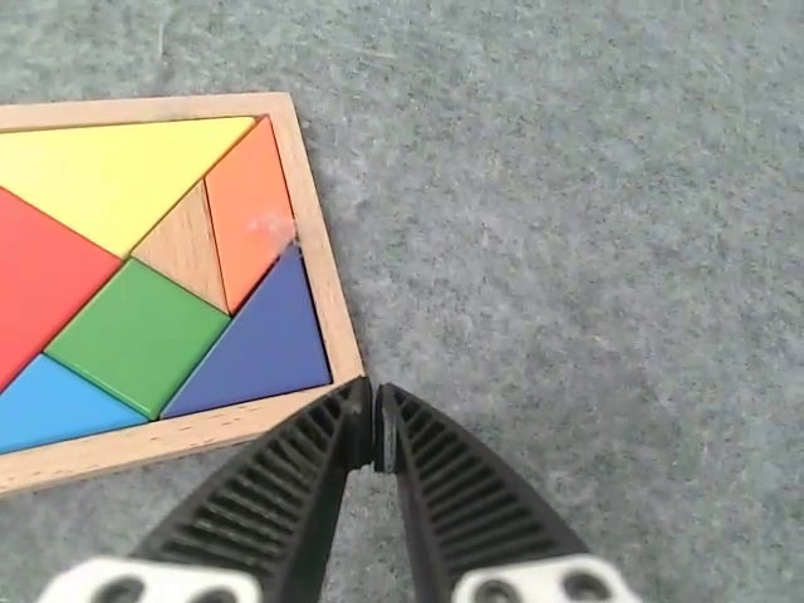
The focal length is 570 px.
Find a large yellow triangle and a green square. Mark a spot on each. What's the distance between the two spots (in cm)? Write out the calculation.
Large yellow triangle: pixel (107, 181), depth ≈ 18.7 cm
Green square: pixel (143, 332), depth ≈ 16.7 cm
Offset across the image ≈ 5.2 cm
Depth offset = 18.7 - 16.7 = 2.0 cm
Distance = √(offset across the image² + depth offset²) = √(5.2² + 2.0²) = 5.6 cm
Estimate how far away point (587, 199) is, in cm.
23.3
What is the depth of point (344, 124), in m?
0.224
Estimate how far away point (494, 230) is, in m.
0.217
